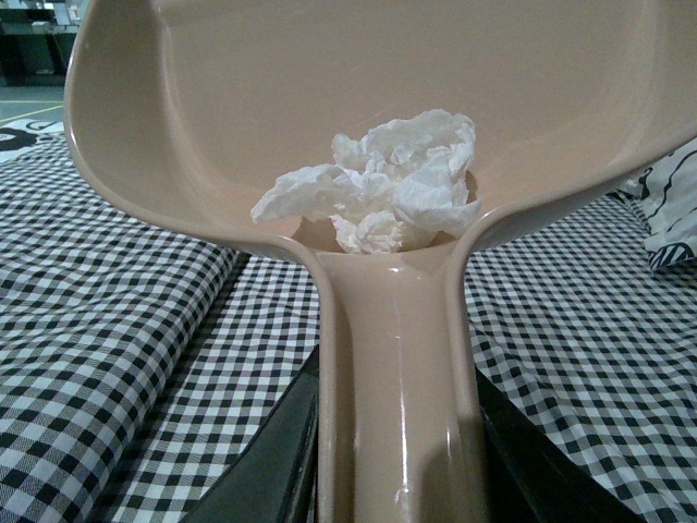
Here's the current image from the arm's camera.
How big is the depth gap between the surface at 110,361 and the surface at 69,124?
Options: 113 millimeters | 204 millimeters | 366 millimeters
204 millimeters
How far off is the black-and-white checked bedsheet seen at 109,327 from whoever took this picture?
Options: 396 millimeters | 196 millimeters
396 millimeters
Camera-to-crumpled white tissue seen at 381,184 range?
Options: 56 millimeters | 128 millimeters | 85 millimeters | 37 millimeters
128 millimeters
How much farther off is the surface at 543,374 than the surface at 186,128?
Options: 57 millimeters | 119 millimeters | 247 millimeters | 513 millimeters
247 millimeters
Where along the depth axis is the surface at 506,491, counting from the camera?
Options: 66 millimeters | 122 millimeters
66 millimeters
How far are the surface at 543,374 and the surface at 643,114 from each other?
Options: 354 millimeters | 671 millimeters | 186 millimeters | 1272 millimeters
354 millimeters
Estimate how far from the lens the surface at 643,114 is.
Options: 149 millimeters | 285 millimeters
149 millimeters
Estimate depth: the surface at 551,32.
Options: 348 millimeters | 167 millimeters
167 millimeters
